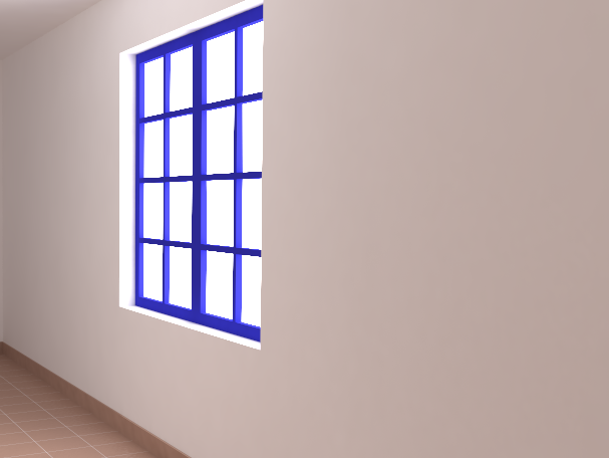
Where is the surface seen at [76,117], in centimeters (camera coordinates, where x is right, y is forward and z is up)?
(-147, 576, 72)

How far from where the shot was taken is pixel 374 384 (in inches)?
115

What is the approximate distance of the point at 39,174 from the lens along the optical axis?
21.6 ft

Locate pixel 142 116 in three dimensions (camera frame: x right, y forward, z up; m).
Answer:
(-0.91, 5.05, 0.64)

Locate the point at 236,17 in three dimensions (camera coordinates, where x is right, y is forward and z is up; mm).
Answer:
(-304, 3984, 942)

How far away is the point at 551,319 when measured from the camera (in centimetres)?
225

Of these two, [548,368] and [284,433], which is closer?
[548,368]

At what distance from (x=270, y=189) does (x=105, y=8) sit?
90.7 inches

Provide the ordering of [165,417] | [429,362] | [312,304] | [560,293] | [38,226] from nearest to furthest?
[560,293]
[429,362]
[312,304]
[165,417]
[38,226]

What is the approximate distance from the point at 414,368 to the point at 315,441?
26.9 inches

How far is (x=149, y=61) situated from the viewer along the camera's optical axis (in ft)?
16.3

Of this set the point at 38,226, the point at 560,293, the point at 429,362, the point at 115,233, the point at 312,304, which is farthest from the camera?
the point at 38,226

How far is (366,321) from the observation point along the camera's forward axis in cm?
295

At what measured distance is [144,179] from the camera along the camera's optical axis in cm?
498

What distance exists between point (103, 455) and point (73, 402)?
4.27 feet

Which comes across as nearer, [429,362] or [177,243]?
[429,362]

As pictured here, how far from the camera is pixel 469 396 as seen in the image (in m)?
2.52

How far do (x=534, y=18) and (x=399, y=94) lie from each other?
59cm

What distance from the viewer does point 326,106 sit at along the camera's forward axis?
10.4ft

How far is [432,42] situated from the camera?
265 cm

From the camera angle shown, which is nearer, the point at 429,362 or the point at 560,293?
the point at 560,293

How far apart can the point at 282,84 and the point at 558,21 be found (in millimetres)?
1411

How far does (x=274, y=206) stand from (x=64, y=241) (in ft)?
9.64
